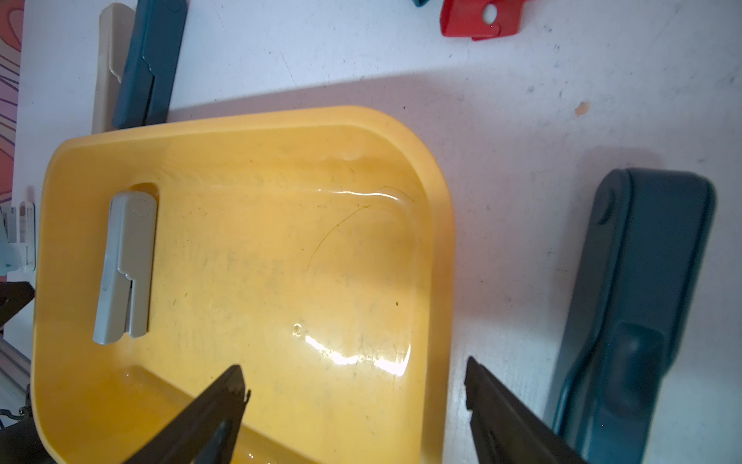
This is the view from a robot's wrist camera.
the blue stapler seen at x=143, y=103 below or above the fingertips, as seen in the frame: above
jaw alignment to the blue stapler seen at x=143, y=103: 22 centimetres left, then 8 centimetres up
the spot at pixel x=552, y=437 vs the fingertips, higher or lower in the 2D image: lower
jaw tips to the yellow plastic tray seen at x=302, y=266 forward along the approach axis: 11 centimetres
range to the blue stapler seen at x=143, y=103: 26 centimetres
